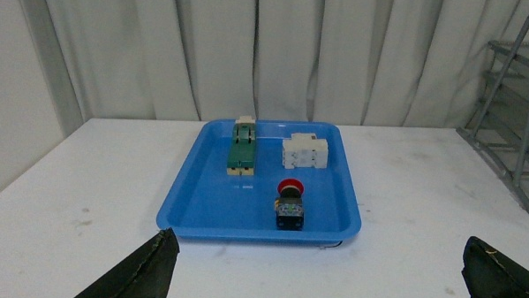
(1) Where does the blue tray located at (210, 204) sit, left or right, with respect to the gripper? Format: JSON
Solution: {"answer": "left"}
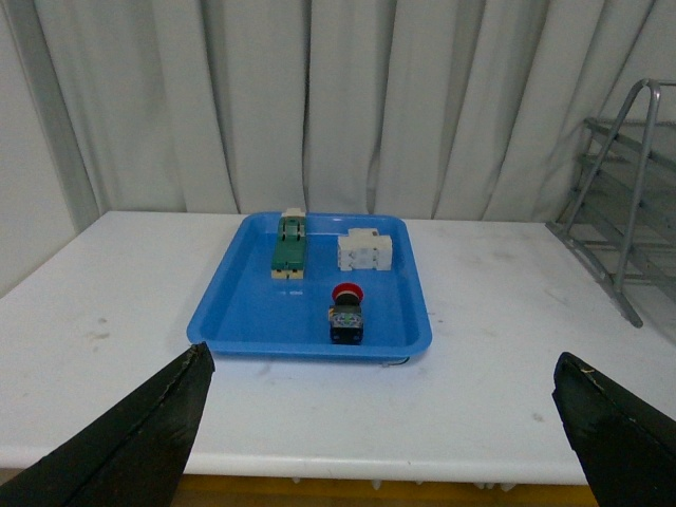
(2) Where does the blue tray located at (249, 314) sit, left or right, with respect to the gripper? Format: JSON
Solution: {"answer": "left"}
